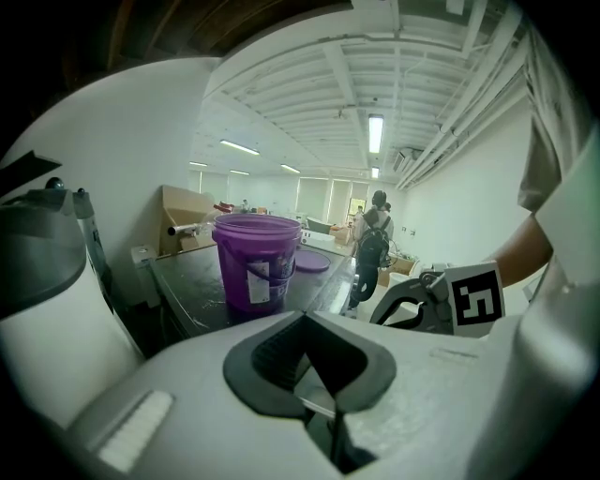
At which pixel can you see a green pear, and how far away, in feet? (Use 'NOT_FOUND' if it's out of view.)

NOT_FOUND

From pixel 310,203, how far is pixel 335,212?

3.0 ft

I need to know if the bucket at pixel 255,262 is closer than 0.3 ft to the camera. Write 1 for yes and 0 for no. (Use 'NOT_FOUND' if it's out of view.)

0

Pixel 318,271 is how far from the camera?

1.5 ft

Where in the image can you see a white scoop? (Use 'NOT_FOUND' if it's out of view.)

NOT_FOUND

